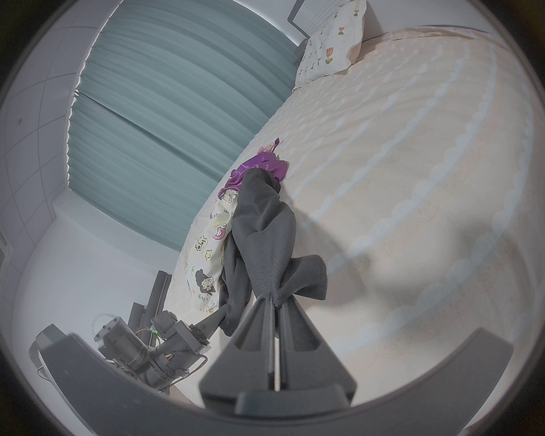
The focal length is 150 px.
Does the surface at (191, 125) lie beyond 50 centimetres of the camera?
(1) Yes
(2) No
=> (1) Yes
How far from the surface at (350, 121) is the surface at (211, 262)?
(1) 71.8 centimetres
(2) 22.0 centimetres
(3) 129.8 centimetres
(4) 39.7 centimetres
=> (4) 39.7 centimetres
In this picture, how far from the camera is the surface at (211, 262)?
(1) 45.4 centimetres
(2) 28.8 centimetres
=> (2) 28.8 centimetres
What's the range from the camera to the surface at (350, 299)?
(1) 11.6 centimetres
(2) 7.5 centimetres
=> (1) 11.6 centimetres
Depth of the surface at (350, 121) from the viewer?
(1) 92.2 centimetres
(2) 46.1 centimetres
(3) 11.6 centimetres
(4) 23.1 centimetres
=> (4) 23.1 centimetres
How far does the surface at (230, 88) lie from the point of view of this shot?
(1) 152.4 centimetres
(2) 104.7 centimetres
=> (2) 104.7 centimetres
